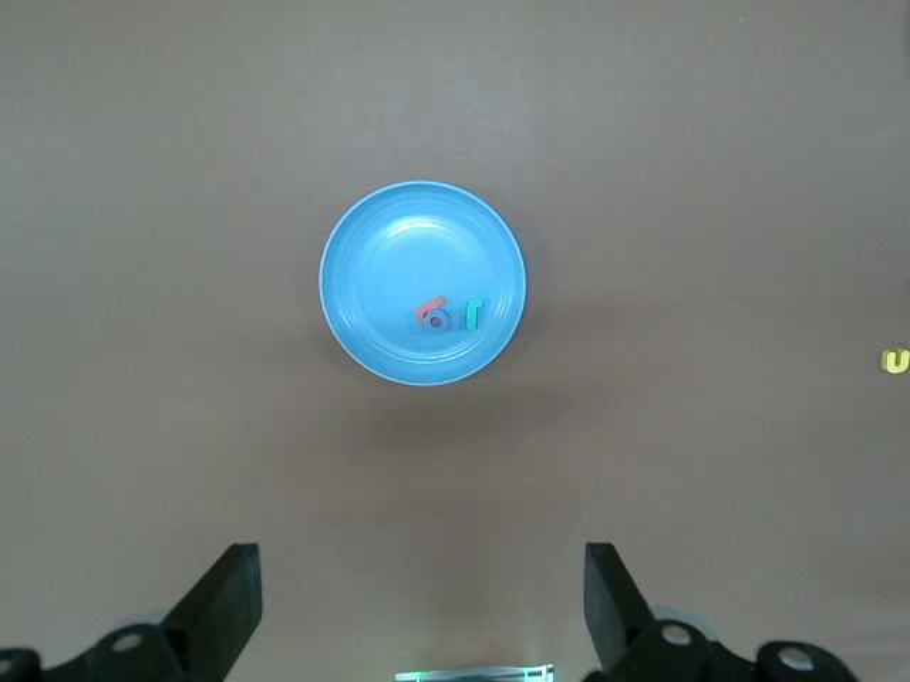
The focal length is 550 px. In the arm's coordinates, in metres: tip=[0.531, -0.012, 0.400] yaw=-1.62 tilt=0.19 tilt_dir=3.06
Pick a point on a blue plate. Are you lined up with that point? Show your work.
Blue plate: pixel (421, 273)
Where the gripper would land: (450, 299)
Offset right in the picture ≈ -0.028 m
Offset up in the picture ≈ 0.026 m
Picture right, in the arm's axes = (cos(yaw), sin(yaw)) = (cos(-1.62), sin(-1.62)) = (-0.049, -0.999)
Picture up, in the arm's axes = (-sin(yaw), cos(yaw)) = (0.999, -0.049)
Move = offset right * picture right + offset up * picture up = -0.028 * (-0.049, -0.999) + 0.026 * (0.999, -0.049) = (0.027, 0.027) m
Goal = tip + move = (0.531, -0.012) + (0.027, 0.027) = (0.558, 0.015) m
Distance to move = sqrt(0.027^2 + 0.027^2) = 0.038 m
Lined up (within 0.02 m)? 0.038 >= 0.02, so no
